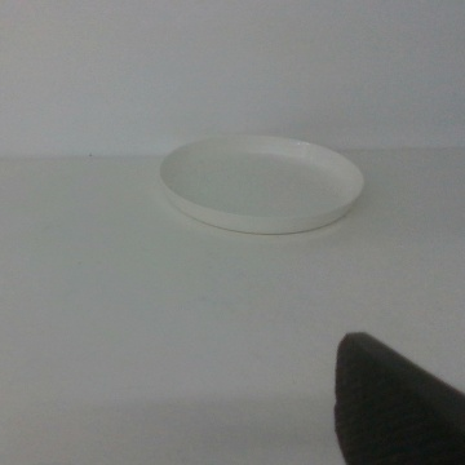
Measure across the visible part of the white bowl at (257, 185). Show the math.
True size ≈ 17.9 cm
Edges: (164, 184), (362, 184)
Apparent size = 362 - 164 = 198 px
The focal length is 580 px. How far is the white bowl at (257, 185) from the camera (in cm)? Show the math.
Distance from the camera = focal length * true size / apparent size = 580 * 17.9 / 198 = 52.4 cm
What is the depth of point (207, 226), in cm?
50.0
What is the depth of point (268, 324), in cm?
38.3
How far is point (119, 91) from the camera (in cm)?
60.5
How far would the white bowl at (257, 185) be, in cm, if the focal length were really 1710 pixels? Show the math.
Distance from the camera = focal length * true size / apparent size = 1710 * 17.9 / 198 = 154.6 cm
